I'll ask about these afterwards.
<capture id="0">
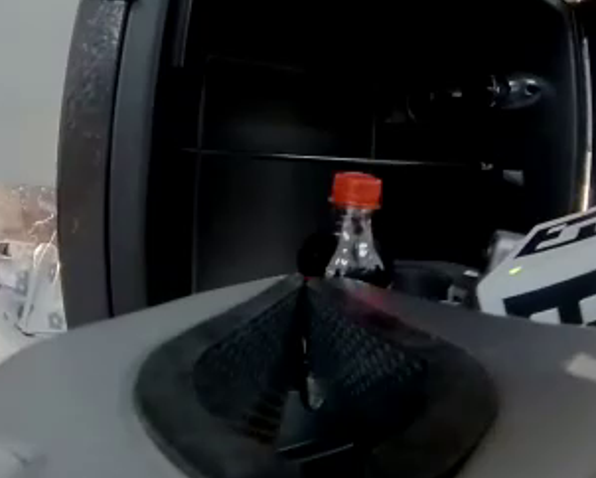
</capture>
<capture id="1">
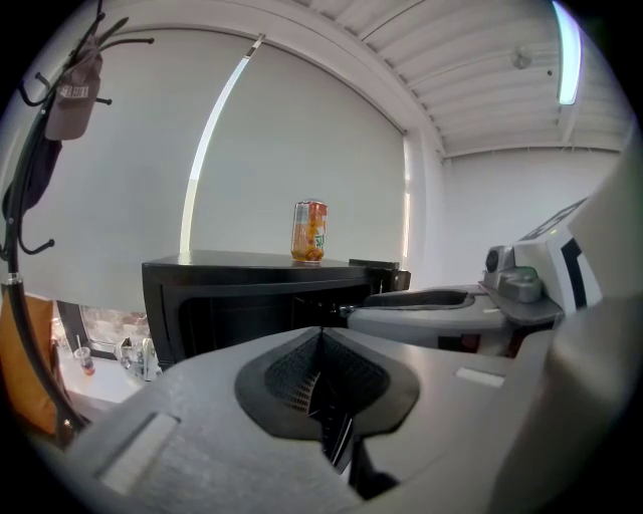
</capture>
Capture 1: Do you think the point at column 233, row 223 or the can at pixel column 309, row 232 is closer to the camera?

can at pixel column 309, row 232

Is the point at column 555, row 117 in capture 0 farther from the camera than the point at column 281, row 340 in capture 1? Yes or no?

Yes

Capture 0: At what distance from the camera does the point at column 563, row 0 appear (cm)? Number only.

15.1

